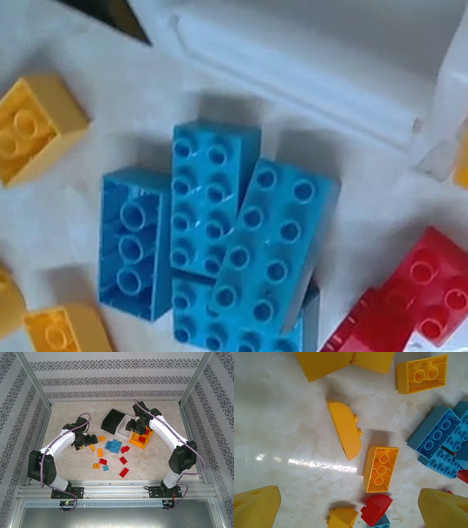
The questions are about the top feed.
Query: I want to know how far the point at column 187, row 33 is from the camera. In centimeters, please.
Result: 23.0
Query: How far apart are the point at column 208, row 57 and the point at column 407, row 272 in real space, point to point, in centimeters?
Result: 10.9
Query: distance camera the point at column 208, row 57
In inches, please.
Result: 9.4
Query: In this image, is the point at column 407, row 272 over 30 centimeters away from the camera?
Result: no
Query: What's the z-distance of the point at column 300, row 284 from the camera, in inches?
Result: 9.8
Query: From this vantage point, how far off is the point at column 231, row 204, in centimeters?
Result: 26.6
